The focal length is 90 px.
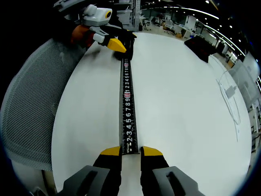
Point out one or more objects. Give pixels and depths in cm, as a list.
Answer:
- blade (127,102): 15.3 cm

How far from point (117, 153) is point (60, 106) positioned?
18.2 centimetres

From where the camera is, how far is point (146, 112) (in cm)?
16.1

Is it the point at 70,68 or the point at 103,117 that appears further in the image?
the point at 70,68

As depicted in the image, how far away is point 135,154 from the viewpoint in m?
0.124

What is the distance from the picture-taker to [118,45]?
0.167m

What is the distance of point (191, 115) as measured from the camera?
16.0 cm

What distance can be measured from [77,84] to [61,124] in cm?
11.1

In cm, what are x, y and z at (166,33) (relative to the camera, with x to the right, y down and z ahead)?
(140.6, -281.6, 238.6)

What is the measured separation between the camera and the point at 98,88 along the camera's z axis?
185 mm

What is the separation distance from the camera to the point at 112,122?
149 mm

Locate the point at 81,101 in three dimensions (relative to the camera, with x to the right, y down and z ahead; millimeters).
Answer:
(-108, -5, 167)

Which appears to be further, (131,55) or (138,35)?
(138,35)

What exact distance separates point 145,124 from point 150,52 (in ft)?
0.856

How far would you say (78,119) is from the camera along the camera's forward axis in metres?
0.148

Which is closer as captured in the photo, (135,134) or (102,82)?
(135,134)

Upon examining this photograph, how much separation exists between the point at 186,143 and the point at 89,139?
0.185m

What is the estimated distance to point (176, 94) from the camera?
18.4cm
